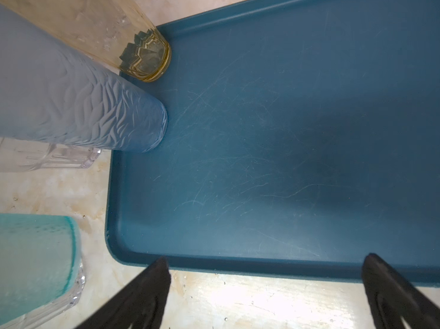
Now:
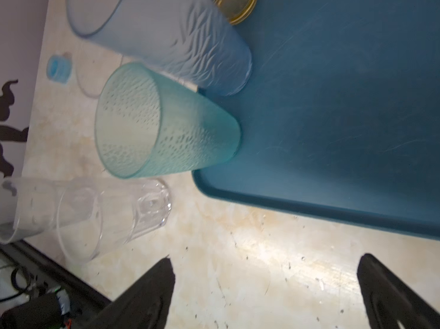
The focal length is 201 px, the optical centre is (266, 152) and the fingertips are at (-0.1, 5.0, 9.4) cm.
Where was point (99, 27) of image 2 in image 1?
out of view
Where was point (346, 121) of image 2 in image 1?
[254, 170]
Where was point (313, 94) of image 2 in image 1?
[223, 146]
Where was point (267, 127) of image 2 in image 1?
[183, 182]
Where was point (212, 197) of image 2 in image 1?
[127, 263]
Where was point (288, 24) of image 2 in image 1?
[199, 81]
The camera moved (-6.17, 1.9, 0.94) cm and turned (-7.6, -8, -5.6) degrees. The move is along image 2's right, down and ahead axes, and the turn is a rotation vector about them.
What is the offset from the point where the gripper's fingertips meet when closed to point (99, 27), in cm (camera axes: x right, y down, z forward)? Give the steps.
Same point in image 1: out of view, so can't triangulate
Depth by eye ~ 11.7 cm
Right of the camera ~ -9.8 cm
Down from the camera ~ -6.8 cm
Offset = (right, down, depth) - fingertips = (-9.8, -6.8, 11.7) - (-0.1, 5.0, 9.4) = (-9.7, -11.8, 2.3) cm
If I closed now, would that point be between the fingertips? no
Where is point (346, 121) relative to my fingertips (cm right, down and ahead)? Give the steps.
Same point in image 1: (254, 170)
Lens distortion: small
Corrected for the turn = (254, 170) rotated by (7.6, 8, 5.6) degrees = (282, 143)
Parallax in x = 282 - 346 = -64 px
Pixels from centre = 282 - 266 = 16 px
Depth = (focal length * move right - pixels from centre * move ahead) / parallax = (201 * (-6.17) - 16 * 0.94) / (-64) = (-1240.17 - 15.04) / (-64) = -1255.21 / (-64) = 19.6 cm
Right of the camera ~ 8.0 cm
Down from the camera ~ -2.8 cm
Offset = (right, down, depth) - fingertips = (8.0, -2.8, 19.6) - (-0.1, 5.0, 9.4) = (8.1, -7.8, 10.2) cm
If I closed now, would that point be between the fingertips? no
